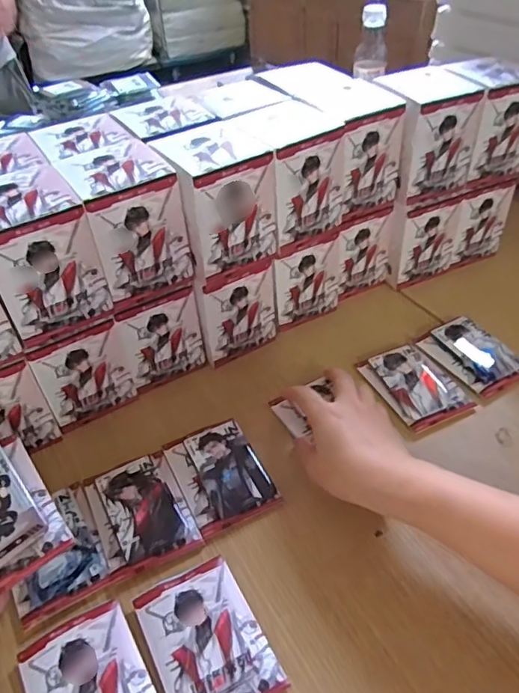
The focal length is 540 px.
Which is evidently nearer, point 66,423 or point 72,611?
point 72,611

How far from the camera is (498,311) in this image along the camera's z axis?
0.666 metres

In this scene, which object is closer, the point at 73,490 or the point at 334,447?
the point at 334,447

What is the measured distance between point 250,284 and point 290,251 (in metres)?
0.053

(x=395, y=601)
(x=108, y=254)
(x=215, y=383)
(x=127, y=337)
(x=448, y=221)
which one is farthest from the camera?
(x=448, y=221)

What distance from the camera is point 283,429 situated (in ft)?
1.672

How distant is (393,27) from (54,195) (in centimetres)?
90.1

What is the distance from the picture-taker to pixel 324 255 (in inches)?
22.91

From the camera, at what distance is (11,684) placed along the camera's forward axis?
366mm

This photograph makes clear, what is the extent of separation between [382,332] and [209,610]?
0.359 meters

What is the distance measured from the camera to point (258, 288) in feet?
1.801

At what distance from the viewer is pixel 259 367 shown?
577 millimetres

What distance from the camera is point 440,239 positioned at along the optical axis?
25.17 inches

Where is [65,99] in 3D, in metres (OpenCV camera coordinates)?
(-0.412, -0.523, 1.138)

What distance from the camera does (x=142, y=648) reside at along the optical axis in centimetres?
37.3

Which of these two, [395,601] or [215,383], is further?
[215,383]

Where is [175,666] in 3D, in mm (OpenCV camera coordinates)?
(-56, 214, 359)

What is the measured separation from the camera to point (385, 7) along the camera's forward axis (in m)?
0.989

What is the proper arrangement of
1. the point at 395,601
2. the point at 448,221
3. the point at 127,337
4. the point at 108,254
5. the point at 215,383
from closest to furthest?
the point at 395,601, the point at 108,254, the point at 127,337, the point at 215,383, the point at 448,221

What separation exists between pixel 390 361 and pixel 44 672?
391 mm

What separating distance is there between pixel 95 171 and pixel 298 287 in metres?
0.246

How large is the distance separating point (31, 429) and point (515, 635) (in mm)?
423

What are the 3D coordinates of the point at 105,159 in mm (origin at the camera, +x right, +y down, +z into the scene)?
(-131, -159, 456)
